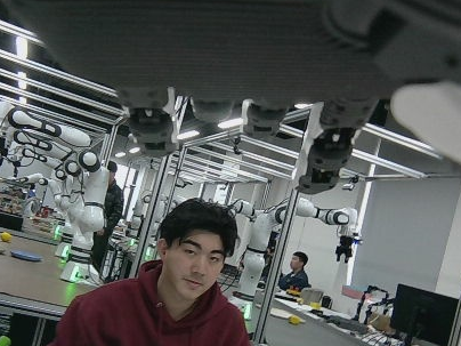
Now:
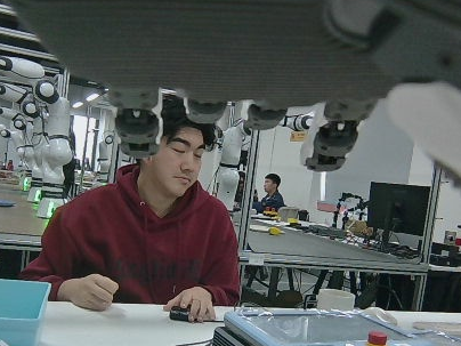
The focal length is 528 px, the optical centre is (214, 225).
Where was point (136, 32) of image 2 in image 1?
on the gripper
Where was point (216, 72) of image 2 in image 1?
on the gripper
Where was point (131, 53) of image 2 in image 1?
on the gripper
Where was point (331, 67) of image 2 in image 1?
on the gripper
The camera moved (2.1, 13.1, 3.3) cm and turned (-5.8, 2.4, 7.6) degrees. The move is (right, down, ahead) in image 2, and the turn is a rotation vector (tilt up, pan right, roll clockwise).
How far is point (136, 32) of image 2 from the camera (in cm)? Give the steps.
Match in image 1: it moves with the camera, so can't triangulate
Estimated depth ≈ 8.1 cm
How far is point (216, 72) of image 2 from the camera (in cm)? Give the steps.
Match in image 1: it moves with the camera, so can't triangulate
Estimated depth ≈ 9.0 cm
